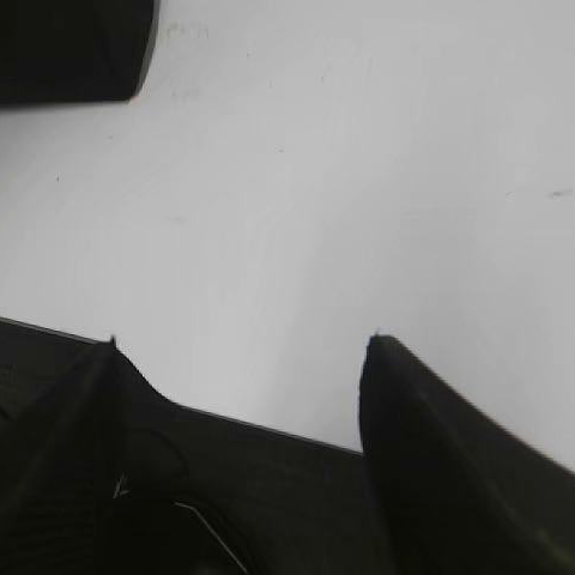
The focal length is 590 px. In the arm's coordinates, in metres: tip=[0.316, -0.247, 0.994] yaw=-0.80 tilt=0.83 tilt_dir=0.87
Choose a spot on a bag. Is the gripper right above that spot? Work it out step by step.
Bag: pixel (44, 54)
Where the gripper would land: (278, 464)
Gap right in the image ≈ -0.138 m
Gap up in the image ≈ 0.244 m
Image right, in the arm's axes = (cos(yaw), sin(yaw)) = (cos(-0.80), sin(-0.80)) = (0.697, -0.717)
Image up, in the arm's axes = (-sin(yaw), cos(yaw)) = (0.717, 0.697)
Move = gap right · image right + gap up · image up = -0.138 · (0.697, -0.717) + 0.244 · (0.717, 0.697) = (0.079, 0.269) m
Goal = tip + move = (0.316, -0.247) + (0.079, 0.269) = (0.395, 0.022) m
Distance to move = √(0.079² + 0.269²) = 0.280 m
Lined up (within 0.02 m)? 0.280 ≥ 0.02, so no
